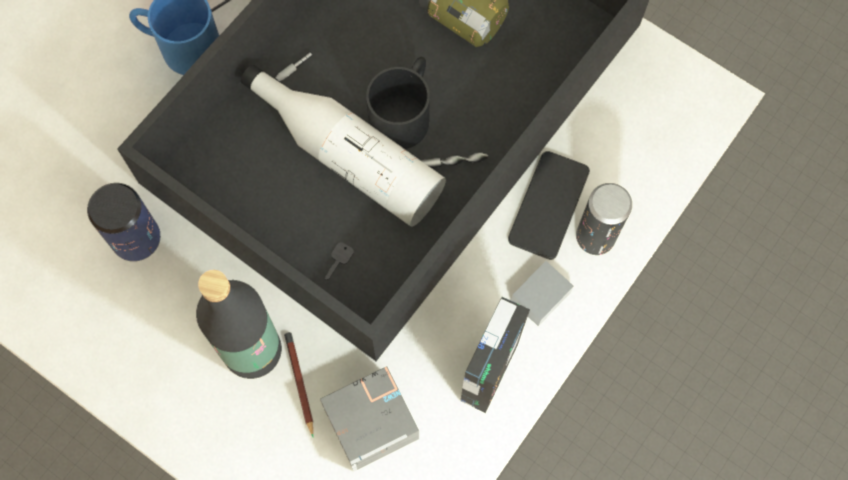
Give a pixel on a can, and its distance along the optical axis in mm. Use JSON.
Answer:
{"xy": [124, 221], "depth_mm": 1437}

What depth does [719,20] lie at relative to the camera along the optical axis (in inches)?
94.01

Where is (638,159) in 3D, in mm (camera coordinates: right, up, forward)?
(288, 108, 1596)

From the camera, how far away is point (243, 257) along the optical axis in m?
1.516

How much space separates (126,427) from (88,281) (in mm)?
200

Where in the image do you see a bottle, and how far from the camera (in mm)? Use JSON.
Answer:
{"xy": [352, 148], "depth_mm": 1516}

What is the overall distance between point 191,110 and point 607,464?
3.327ft

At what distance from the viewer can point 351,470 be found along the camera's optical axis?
1466 millimetres

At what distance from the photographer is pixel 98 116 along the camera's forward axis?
1613 millimetres

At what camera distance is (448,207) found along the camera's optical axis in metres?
1.571

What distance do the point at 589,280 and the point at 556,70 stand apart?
30.1 centimetres

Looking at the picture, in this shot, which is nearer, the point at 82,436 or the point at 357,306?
the point at 357,306

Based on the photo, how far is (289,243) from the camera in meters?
1.554

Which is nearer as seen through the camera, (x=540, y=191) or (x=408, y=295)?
(x=408, y=295)

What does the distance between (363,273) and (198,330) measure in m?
0.223

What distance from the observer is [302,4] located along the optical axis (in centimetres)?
164.6

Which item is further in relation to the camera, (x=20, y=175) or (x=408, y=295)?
(x=20, y=175)

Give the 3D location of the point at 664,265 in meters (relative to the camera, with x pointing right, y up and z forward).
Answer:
(0.450, -0.048, 2.226)

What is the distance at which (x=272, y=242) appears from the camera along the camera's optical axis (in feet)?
5.100
